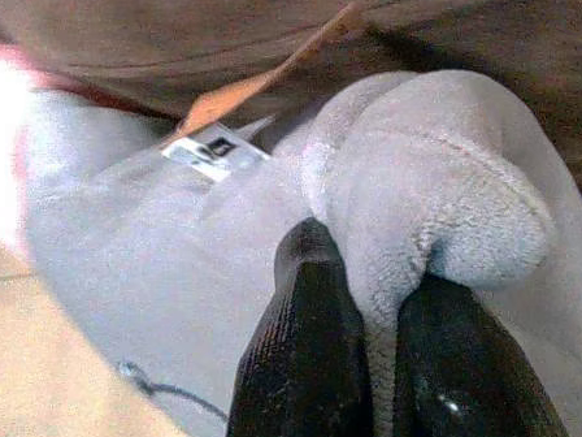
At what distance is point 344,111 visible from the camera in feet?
0.34

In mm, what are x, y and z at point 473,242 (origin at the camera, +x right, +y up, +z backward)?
(23, -3, -66)

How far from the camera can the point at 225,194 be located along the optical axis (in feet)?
0.55

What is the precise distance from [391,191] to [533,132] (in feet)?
0.29

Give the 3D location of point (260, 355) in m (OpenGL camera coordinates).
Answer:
(-0.004, -0.017, -0.065)

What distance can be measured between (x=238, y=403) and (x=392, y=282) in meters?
0.02

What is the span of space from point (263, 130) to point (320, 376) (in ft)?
0.37

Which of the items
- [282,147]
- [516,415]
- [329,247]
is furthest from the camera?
[282,147]

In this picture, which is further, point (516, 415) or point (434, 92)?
point (434, 92)

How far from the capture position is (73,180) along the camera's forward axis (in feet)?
0.81

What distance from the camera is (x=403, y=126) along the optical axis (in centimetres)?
7.8

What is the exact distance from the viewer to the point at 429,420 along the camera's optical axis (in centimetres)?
6.0

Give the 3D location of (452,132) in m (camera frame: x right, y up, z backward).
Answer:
(0.023, 0.012, -0.073)

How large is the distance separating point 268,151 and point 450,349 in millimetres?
112

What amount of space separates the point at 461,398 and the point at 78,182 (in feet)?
0.73

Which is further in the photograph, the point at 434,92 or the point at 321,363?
the point at 434,92

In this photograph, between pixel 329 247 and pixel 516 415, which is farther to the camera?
pixel 329 247

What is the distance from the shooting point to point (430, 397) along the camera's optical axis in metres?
0.06

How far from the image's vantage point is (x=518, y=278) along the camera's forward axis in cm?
7.0

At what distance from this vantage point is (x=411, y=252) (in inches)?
2.64

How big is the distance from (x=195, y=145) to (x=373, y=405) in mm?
120

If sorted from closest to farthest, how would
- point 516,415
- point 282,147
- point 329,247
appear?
point 516,415
point 329,247
point 282,147

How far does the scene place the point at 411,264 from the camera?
6.7 cm
